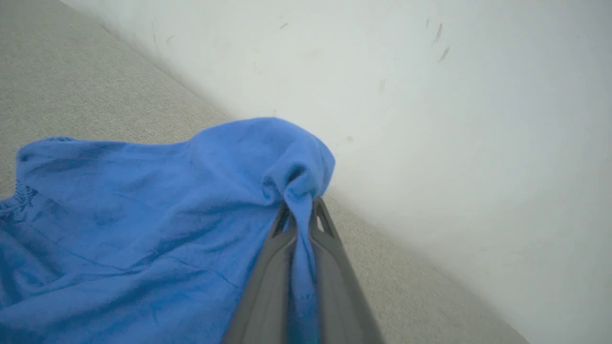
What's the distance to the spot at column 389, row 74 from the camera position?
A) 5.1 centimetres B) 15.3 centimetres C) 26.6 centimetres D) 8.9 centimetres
C
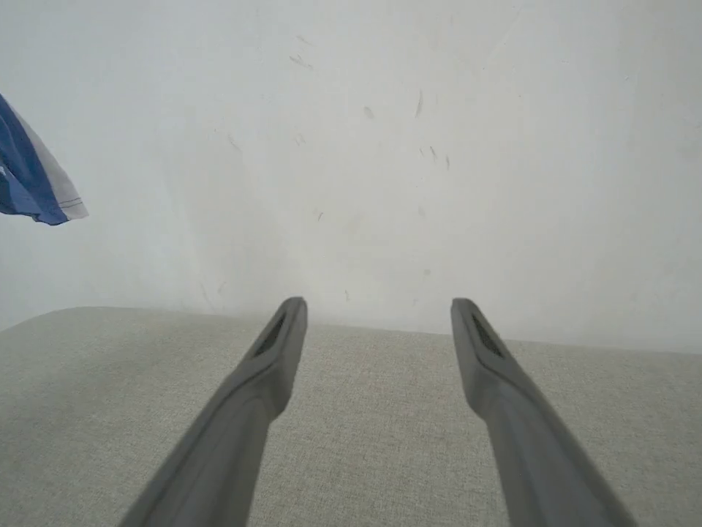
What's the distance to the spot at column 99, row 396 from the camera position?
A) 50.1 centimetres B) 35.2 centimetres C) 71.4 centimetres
B
